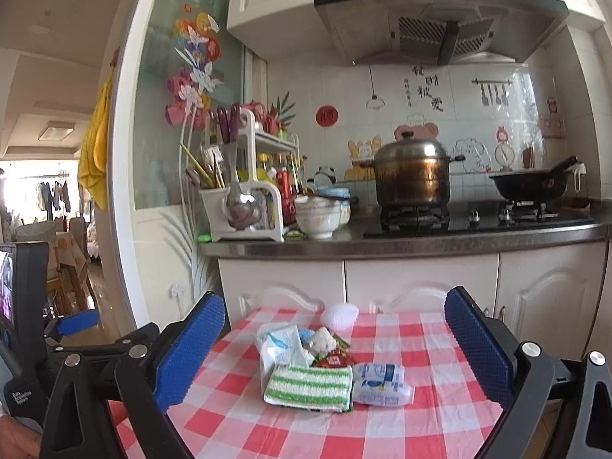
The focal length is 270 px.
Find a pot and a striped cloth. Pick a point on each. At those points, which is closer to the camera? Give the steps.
Pot: pixel (411, 168), depth ≈ 78.1 cm
Striped cloth: pixel (302, 387), depth ≈ 35.3 cm
Comparison: 35.3 < 78.1
Answer: striped cloth
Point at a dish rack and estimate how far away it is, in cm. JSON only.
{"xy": [250, 128], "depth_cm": 71.2}
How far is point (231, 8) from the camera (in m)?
0.82
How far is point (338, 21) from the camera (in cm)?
76.5
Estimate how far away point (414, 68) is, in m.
1.07
